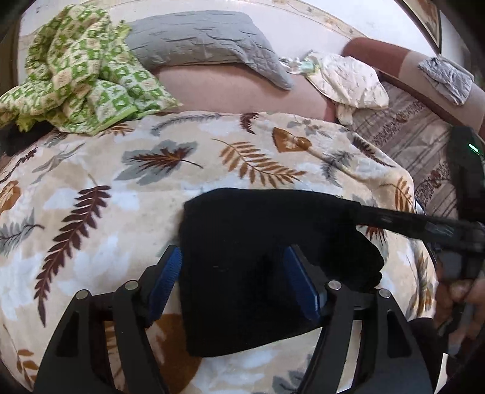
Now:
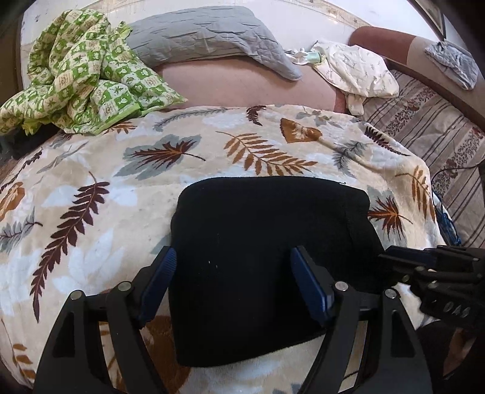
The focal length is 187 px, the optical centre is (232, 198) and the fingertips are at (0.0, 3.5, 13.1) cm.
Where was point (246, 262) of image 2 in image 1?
[249, 264]
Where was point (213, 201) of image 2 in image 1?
[218, 210]
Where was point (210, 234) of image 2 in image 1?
[217, 240]
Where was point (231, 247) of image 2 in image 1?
[236, 251]
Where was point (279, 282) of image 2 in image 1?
[277, 280]
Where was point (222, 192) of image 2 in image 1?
[225, 202]
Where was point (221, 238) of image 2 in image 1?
[227, 244]
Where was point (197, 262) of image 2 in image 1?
[203, 264]
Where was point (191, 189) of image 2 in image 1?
[197, 199]
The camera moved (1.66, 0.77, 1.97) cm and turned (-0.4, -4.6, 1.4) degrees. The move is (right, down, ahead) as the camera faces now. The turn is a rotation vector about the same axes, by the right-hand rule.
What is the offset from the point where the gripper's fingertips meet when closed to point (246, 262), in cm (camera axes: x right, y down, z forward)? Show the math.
In image 1: (249, 264)
Lens distortion: small
With the camera's turn undone = (249, 264) rotated by (0.4, 4.6, -1.4) degrees = (266, 263)
Disparity in x = 266 - 246 = 20 px
Pixels from centre = 266 - 232 = 34 px
Depth = (focal length * move right - pixels from centre * move ahead) / disparity = (187 * 1.66 - 34 * 1.97) / 20 = (310.42 - 66.98) / 20 = 243.44 / 20 = 12.2 cm
Right of the camera ~ 0.9 cm
Down from the camera ~ 4.4 cm
From the fingertips = (right, down, depth) - fingertips = (0.9, 4.4, 12.2) - (0.0, 3.5, 13.1) = (0.9, 0.9, -0.9) cm
Would closing now pinch that exact spot? yes
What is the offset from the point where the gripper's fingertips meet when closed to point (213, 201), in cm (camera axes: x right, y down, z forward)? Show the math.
In image 1: (218, 210)
Lens distortion: small
With the camera's turn undone = (218, 210) rotated by (0.4, 4.6, -1.4) degrees = (233, 209)
Disparity in x = 233 - 213 = 20 px
Pixels from centre = 233 - 232 = 1 px
Depth = (focal length * move right - pixels from centre * move ahead) / disparity = (187 * 1.66 - 1 * 1.97) / 20 = (310.42 - 1.97) / 20 = 308.45 / 20 = 15.4 cm
Right of the camera = (x - centre x) * depth / focal length = (213 - 232) * 15.4 / 187 = -1.6 cm
Down from the camera = (y - centre y) * depth / focal length = (201 - 198) * 15.4 / 187 = 0.2 cm
From the fingertips = (right, down, depth) - fingertips = (-1.6, 0.2, 15.4) - (0.0, 3.5, 13.1) = (-1.6, -3.3, 2.3) cm
Would closing now pinch that exact spot? no
